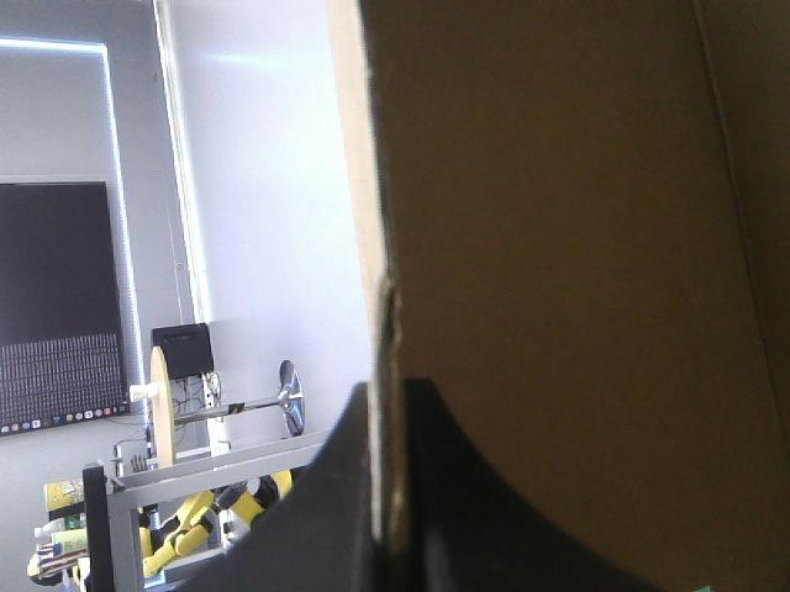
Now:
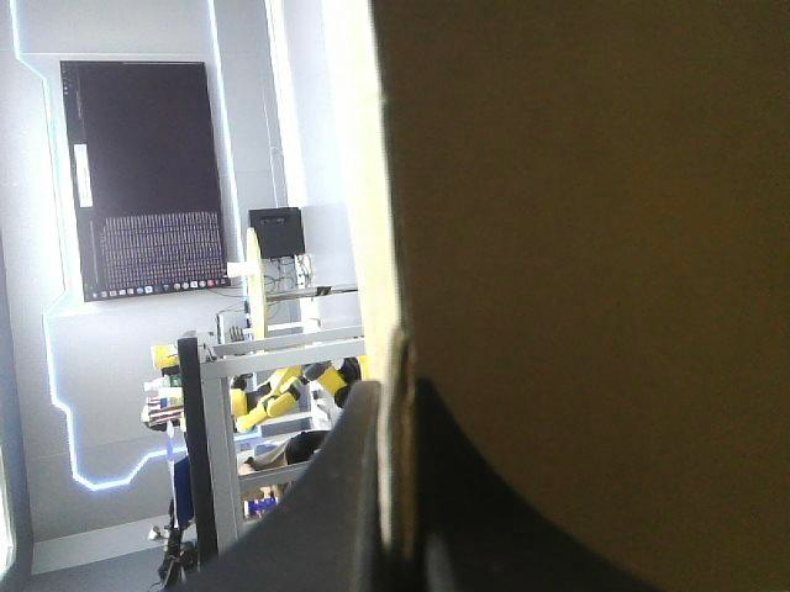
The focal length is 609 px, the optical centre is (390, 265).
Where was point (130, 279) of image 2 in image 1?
[17, 413]
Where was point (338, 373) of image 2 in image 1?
[254, 497]
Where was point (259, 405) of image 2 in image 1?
[166, 543]
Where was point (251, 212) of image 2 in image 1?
[154, 331]
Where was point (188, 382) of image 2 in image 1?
[93, 519]
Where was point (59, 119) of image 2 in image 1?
out of view
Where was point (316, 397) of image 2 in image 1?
[227, 531]
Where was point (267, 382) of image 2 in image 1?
[174, 517]
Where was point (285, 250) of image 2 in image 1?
[192, 369]
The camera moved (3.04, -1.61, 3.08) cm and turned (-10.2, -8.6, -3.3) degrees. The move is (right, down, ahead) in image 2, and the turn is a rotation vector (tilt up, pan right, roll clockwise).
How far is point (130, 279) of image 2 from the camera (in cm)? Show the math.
Same point in image 1: (17, 413)
Lens distortion: small
Corrected for the turn = (17, 413) rotated by (10.2, 8.6, 3.3) degrees = (136, 278)
Shift in x = 136 - 130 = 6 px, too small to triangulate
Estimated depth ≈ 441.4 cm
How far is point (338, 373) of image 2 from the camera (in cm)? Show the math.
Same point in image 1: (254, 497)
Lens distortion: small
Corrected for the turn = (254, 497) rotated by (10.2, 8.6, 3.3) degrees = (343, 371)
Shift in x = 343 - 338 = 5 px, too small to triangulate
Estimated depth ≈ 390.0 cm
